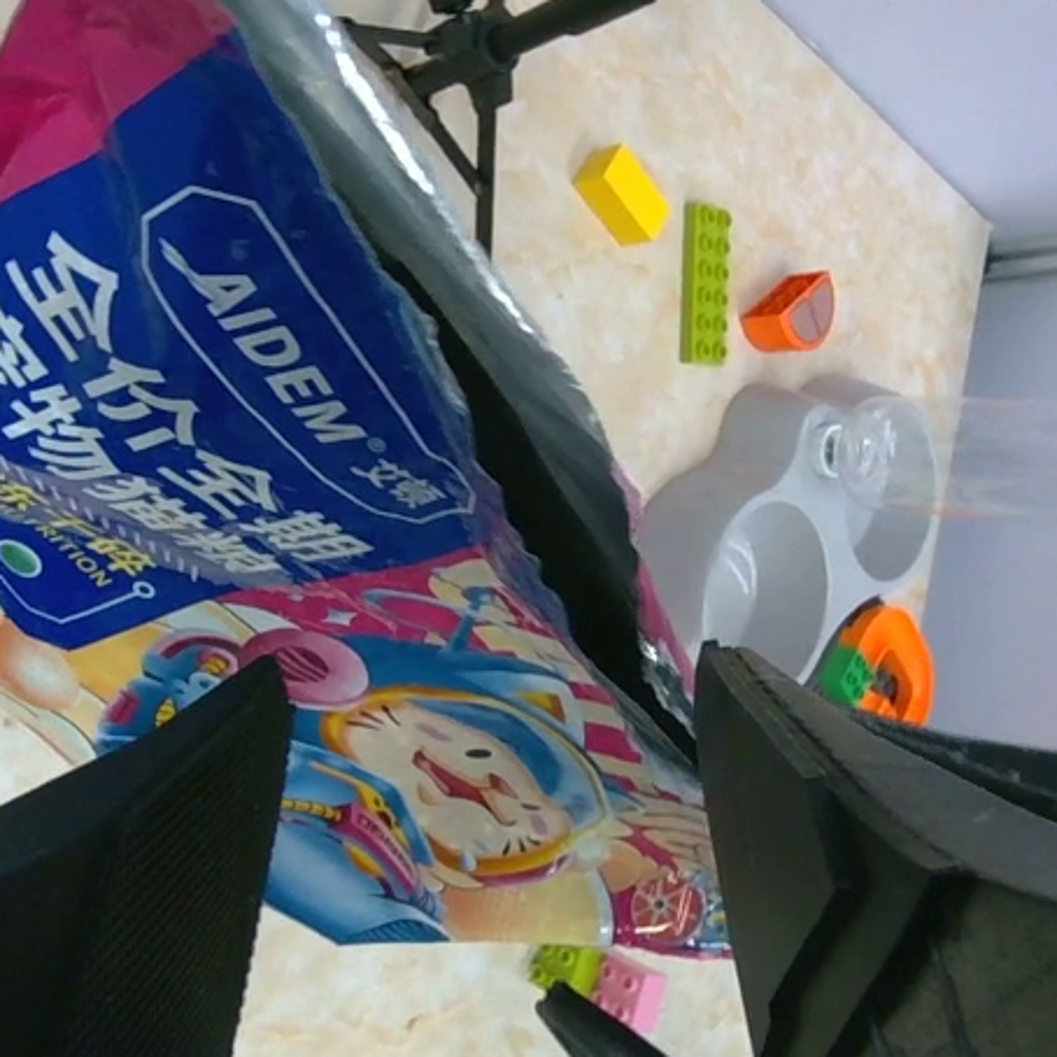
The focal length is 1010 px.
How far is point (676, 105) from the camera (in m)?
0.60
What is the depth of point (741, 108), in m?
0.65
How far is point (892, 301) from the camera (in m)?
0.78
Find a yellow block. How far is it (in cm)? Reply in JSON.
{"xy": [613, 182], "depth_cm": 54.1}
